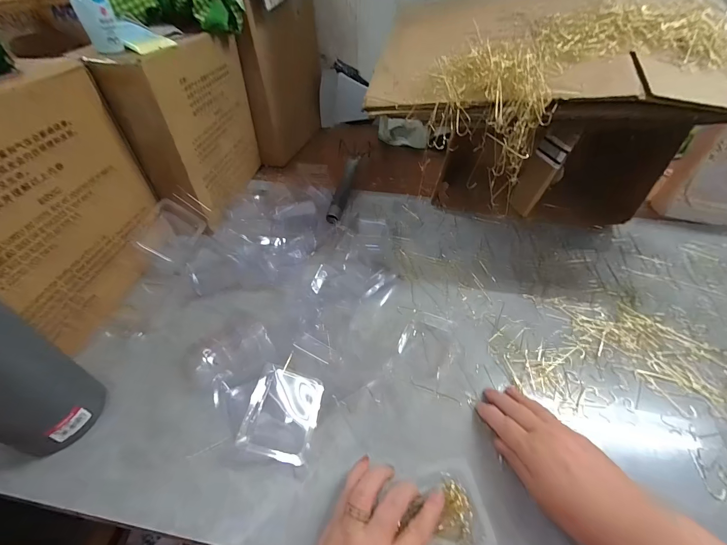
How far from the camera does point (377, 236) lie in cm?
59.1

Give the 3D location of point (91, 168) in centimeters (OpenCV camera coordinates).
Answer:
(-35.5, -13.5, 42.1)

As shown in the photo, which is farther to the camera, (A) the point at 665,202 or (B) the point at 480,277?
(A) the point at 665,202

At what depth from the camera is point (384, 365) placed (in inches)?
15.94

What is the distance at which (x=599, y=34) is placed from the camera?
1.430 ft

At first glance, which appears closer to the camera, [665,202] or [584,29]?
[584,29]

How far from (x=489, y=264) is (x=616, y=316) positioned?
0.614 ft

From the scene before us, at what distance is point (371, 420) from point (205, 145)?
0.507 meters

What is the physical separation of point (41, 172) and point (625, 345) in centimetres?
74.4

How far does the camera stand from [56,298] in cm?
38.6

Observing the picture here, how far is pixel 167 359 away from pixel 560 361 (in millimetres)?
499

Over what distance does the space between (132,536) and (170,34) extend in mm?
797

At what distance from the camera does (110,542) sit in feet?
1.580

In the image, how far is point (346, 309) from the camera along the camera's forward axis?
459 millimetres

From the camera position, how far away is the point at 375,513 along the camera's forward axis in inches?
10.18

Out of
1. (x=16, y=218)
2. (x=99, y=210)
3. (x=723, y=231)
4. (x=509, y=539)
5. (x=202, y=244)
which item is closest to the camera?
(x=509, y=539)

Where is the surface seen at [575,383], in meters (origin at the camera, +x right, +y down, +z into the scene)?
(0.256, 0.134, 0.391)

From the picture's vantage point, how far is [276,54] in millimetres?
680

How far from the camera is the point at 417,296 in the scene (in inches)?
19.20

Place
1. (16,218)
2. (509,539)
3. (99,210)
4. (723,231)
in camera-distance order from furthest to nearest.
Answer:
(723,231) > (99,210) > (16,218) > (509,539)

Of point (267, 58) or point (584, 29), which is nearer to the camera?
point (584, 29)

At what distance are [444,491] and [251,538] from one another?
177 millimetres

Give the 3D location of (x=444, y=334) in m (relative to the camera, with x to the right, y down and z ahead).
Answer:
(0.110, 0.084, 0.439)
